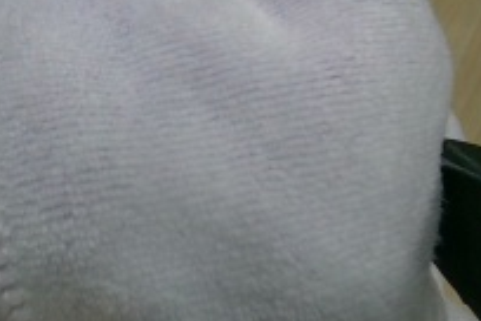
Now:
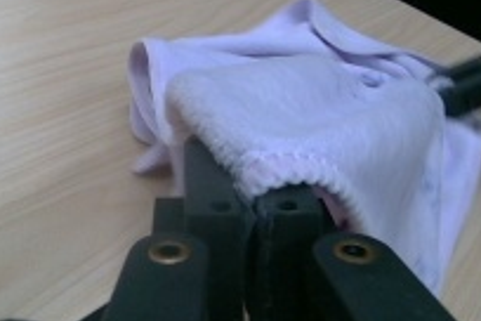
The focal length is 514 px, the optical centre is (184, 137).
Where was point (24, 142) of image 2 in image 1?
out of view
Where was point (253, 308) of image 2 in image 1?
on the gripper
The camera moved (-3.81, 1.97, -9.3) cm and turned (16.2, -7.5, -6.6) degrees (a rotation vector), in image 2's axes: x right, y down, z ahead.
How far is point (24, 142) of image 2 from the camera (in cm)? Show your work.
Same point in image 1: out of view, so can't triangulate
Depth ~ 27.9 cm
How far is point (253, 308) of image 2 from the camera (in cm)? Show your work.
Same point in image 1: it moves with the camera, so can't triangulate
Depth ~ 8.4 cm
